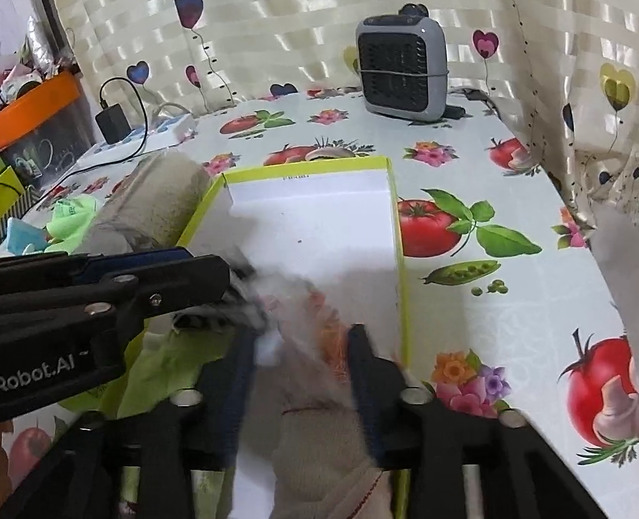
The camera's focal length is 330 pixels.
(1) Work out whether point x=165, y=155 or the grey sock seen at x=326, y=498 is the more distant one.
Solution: Point x=165, y=155 is further.
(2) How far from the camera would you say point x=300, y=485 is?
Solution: Roughly 9.5 cm from the viewpoint.
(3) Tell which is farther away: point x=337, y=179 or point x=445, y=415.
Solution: It would be point x=337, y=179.
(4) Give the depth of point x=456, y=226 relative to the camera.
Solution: Around 23.7 cm.
